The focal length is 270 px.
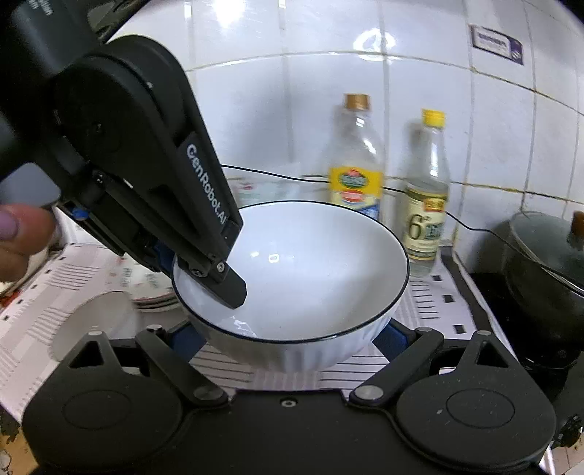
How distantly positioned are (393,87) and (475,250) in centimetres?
35.0

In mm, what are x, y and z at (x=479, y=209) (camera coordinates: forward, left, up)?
(406, -360, 80)

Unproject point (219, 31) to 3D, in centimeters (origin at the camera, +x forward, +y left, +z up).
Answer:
(30.6, 10.5, 34.4)

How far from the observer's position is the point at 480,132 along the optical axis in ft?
1.095

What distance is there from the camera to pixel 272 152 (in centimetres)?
41.4

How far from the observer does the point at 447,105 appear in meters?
0.325

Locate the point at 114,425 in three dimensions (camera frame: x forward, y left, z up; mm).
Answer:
(38, 35, -35)

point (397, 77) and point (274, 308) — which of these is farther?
point (397, 77)

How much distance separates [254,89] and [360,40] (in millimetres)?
180

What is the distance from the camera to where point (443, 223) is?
349 mm

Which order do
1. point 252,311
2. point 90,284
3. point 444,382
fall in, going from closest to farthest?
point 444,382, point 252,311, point 90,284

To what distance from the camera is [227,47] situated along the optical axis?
32.2 centimetres

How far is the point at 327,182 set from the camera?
42.8 cm

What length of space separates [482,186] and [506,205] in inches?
3.09

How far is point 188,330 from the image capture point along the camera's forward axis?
0.351 ft

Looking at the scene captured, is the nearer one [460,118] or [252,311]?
[252,311]

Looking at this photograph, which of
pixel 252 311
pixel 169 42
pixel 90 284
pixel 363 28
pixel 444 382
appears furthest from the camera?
pixel 90 284

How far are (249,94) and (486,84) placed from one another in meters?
0.395

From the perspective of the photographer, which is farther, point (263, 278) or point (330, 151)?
point (330, 151)

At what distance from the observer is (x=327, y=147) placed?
398 mm

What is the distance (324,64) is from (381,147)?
15.3cm

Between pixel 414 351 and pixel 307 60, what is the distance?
0.404 m

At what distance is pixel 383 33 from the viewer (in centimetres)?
28.0
